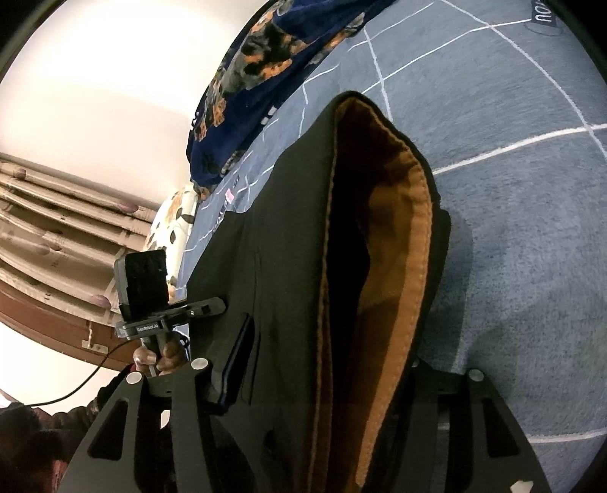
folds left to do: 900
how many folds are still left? 900 folds
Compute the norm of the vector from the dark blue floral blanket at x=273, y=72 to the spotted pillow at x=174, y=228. Roughly 0.701 m
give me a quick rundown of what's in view A black stitched item with a contrasting lining stands up between the gripper's jaws, over a blue-grey cloth with white grid lines. A patterned navy fabric lies behind it. On the left, a hand holds another black device, with curtains in the background.
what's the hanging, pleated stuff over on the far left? It looks like a curtain hanging in folds.
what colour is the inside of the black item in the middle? Orange-brown
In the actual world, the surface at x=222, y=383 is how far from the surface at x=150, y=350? Roughly 0.243 m
